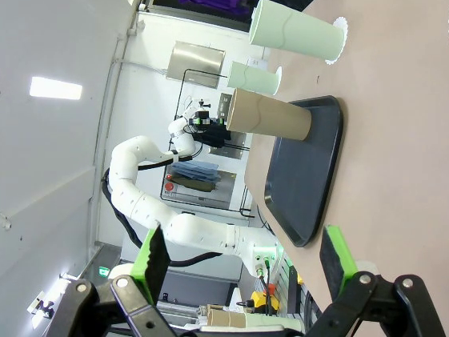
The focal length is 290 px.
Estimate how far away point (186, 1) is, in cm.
231.9
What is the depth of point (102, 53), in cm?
327.8
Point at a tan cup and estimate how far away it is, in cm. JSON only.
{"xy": [256, 113], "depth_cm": 53.2}
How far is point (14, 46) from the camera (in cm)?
158.3
